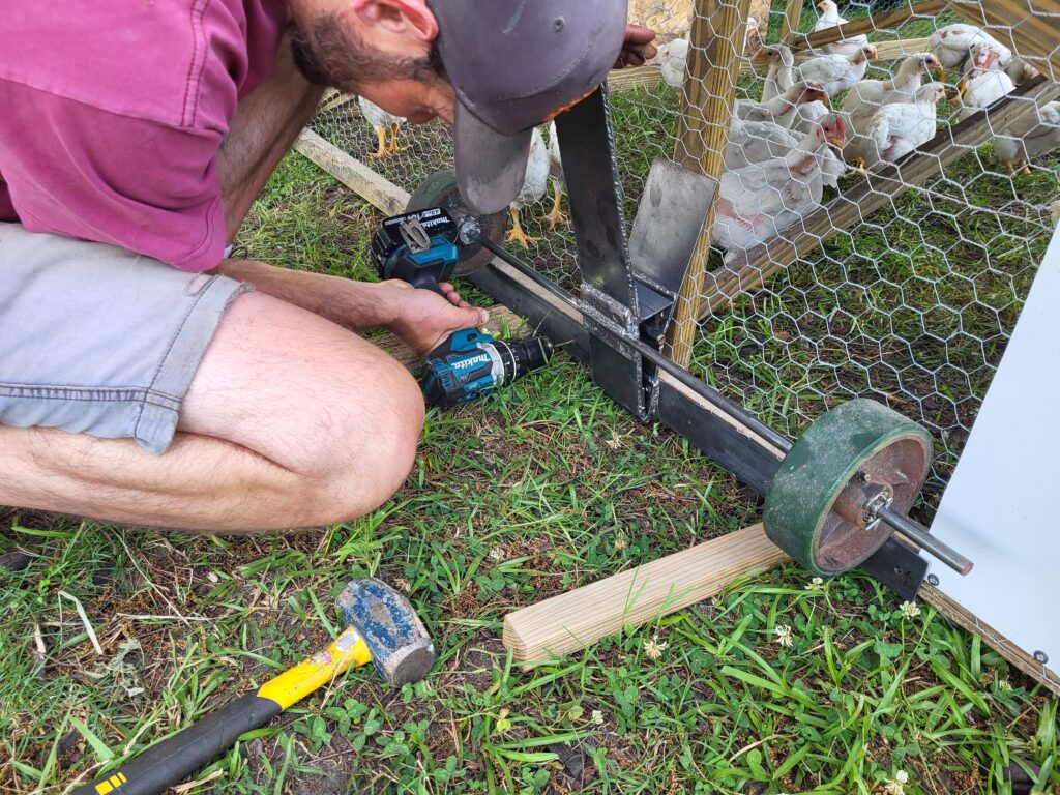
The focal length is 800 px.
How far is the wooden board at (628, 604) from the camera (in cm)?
77.3
